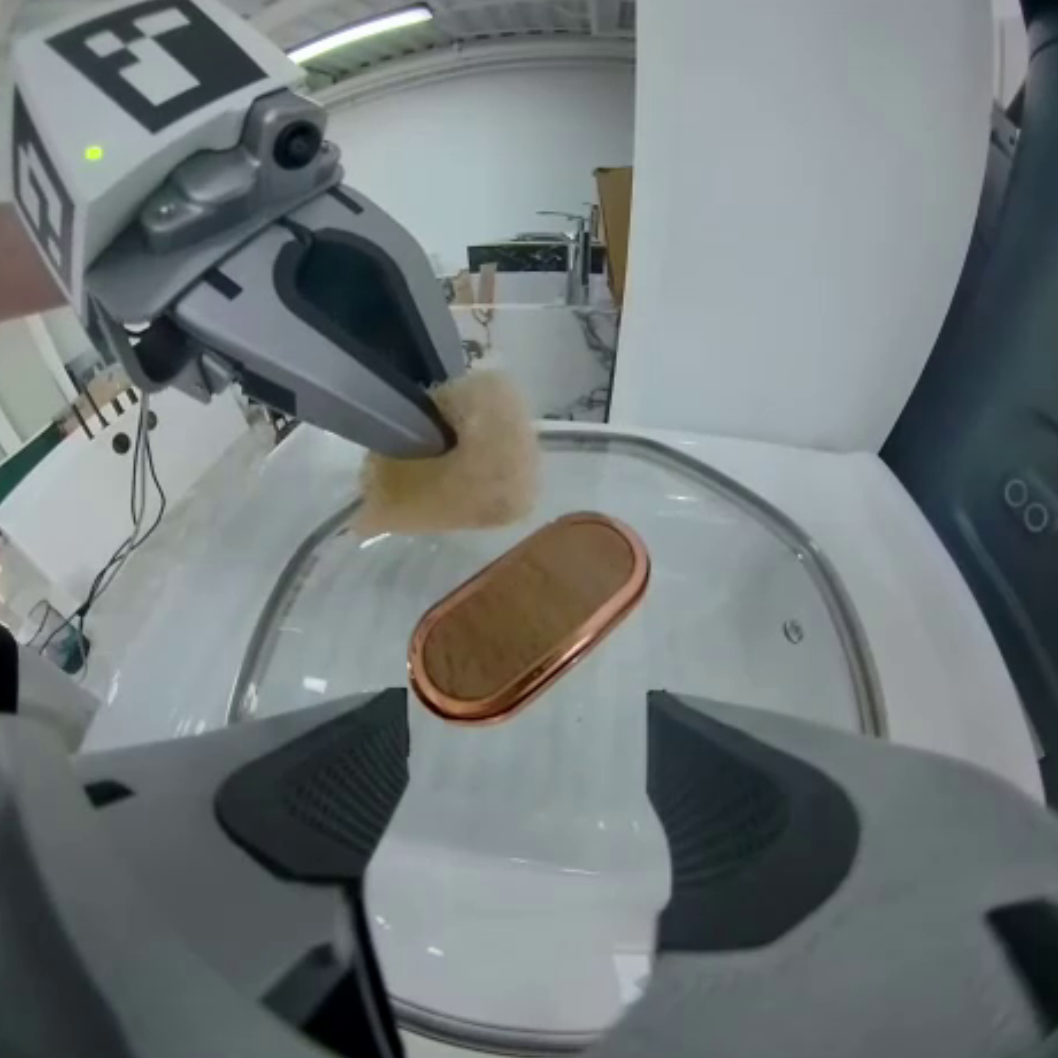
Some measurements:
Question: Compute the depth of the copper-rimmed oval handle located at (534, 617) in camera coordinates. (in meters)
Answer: 0.089m or so.

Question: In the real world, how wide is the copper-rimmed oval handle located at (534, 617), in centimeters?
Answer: Just about 3.6cm.

